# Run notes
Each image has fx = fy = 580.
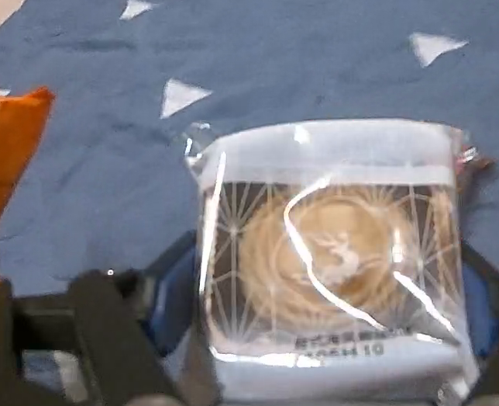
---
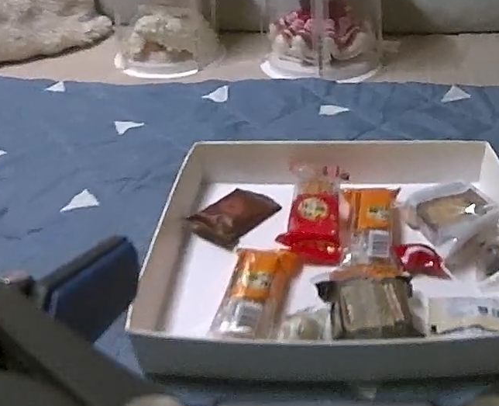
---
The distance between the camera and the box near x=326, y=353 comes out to 39.1 centimetres.
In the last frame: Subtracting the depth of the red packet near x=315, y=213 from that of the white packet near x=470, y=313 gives -10.4 centimetres.
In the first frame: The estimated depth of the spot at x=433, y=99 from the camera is 36.6 centimetres.
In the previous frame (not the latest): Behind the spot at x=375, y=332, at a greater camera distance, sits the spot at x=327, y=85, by 28.7 centimetres.
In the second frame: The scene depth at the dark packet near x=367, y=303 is 43.0 centimetres.
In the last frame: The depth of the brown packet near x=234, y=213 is 57.5 centimetres.
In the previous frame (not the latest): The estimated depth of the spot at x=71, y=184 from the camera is 38.0 centimetres.
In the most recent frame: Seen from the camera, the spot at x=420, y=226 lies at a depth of 51.8 centimetres.
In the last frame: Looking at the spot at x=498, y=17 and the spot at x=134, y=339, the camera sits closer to the spot at x=134, y=339.
